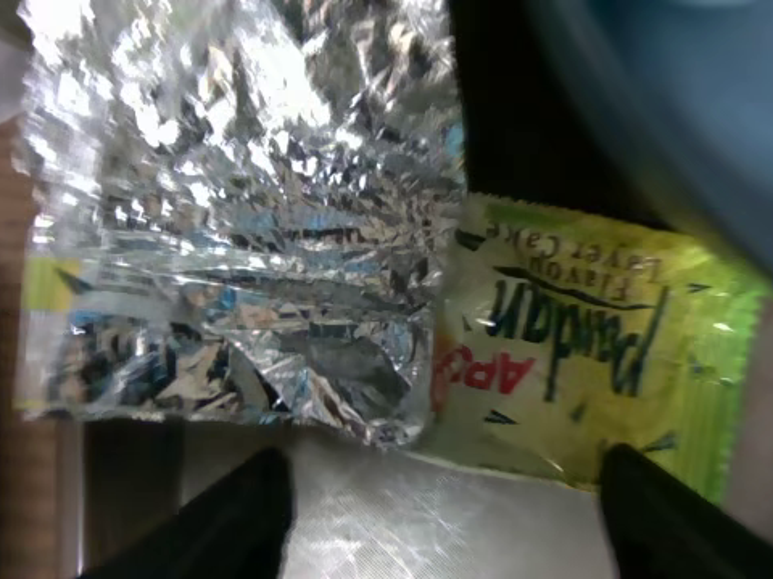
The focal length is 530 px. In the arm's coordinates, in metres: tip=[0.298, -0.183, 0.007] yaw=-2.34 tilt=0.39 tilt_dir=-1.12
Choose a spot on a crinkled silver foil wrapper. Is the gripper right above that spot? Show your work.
Crinkled silver foil wrapper: pixel (240, 126)
Going straight down, the gripper lands at: (425, 445)
Error right in the picture ≈ -0.029 m
Error up in the picture ≈ 0.057 m
Picture right, in the arm's axes = (cos(yaw), sin(yaw)) = (cos(-2.34), sin(-2.34)) = (-0.696, -0.718)
Picture up, in the arm's axes = (-sin(yaw), cos(yaw)) = (0.718, -0.696)
Move = error right · picture right + error up · picture up = -0.029 · (-0.696, -0.718) + 0.057 · (0.718, -0.696) = (0.061, -0.019) m
Goal = tip + move = (0.298, -0.183) + (0.061, -0.019) = (0.359, -0.202) m
Distance to move = √(0.061² + (-0.019)²) = 0.064 m
Lined up (within 0.02 m)? 0.064 ≥ 0.02, so no
